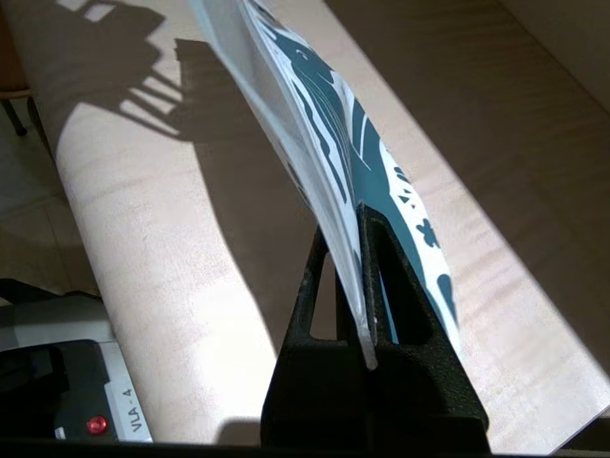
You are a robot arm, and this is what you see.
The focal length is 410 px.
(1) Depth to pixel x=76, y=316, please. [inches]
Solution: roughly 26.6 in
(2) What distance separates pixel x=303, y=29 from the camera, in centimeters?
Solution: roughly 29.4 cm
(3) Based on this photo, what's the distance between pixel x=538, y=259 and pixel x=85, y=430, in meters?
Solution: roughly 0.659 m
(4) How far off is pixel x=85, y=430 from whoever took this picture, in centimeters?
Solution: roughly 61.1 cm
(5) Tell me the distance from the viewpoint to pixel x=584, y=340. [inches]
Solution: roughly 8.4 in
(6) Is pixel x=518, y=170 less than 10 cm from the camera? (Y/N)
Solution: N
